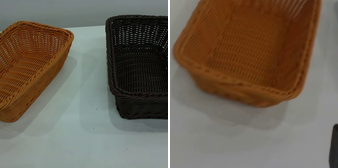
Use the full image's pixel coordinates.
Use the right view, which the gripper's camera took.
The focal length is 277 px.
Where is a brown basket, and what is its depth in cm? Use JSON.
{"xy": [252, 43], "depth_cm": 53.9}
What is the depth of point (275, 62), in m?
0.52
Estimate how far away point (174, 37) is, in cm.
53.0
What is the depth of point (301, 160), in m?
0.44
